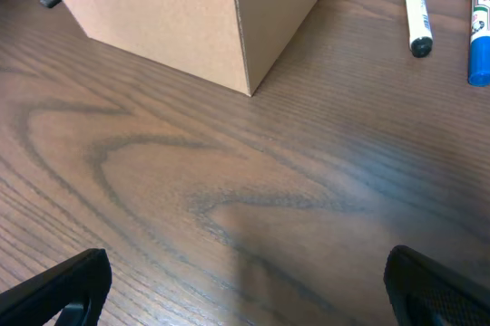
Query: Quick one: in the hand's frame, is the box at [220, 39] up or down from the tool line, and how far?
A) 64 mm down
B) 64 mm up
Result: B
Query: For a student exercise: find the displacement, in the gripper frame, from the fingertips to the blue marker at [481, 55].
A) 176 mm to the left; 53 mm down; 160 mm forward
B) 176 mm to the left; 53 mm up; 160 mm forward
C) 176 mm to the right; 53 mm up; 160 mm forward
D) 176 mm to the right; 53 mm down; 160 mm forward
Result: C
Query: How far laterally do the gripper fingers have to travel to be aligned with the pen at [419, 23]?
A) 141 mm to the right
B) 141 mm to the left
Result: A
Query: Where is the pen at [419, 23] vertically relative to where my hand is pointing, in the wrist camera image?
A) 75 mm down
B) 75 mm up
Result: B
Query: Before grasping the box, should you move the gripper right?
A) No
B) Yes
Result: A
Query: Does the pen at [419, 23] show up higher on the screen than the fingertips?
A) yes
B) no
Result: A
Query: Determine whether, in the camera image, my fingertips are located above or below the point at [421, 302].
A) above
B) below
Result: A
